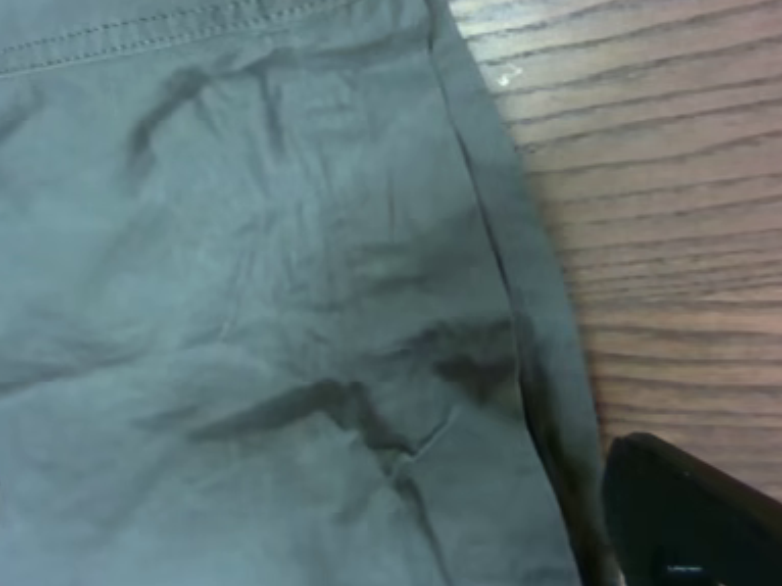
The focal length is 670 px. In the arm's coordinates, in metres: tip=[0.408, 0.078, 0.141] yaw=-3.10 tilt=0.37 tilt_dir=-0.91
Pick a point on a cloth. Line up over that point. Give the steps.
Cloth: at (90, 205)
Spot straight below the gripper: (387, 274)
Gap right in the image ≈ -0.116 m
Gap up in the image ≈ 0.020 m
Image right, in the arm's axes = (cos(yaw), sin(yaw)) = (cos(-3.10), sin(-3.10)) = (-0.999, -0.042)
Image up, in the arm's axes = (-sin(yaw), cos(yaw)) = (0.042, -0.999)
Move = gap right * image right + gap up * image up = -0.116 * (-0.999, -0.042) + 0.020 * (0.042, -0.999) = (0.117, -0.015) m
Target = tip + move = (0.408, 0.078) + (0.117, -0.015) = (0.525, 0.063) m
Distance to move = sqrt(0.117^2 + (-0.015)^2) = 0.118 m
Lined up before the move (within 0.02 m)? 0.118 >= 0.02, so no
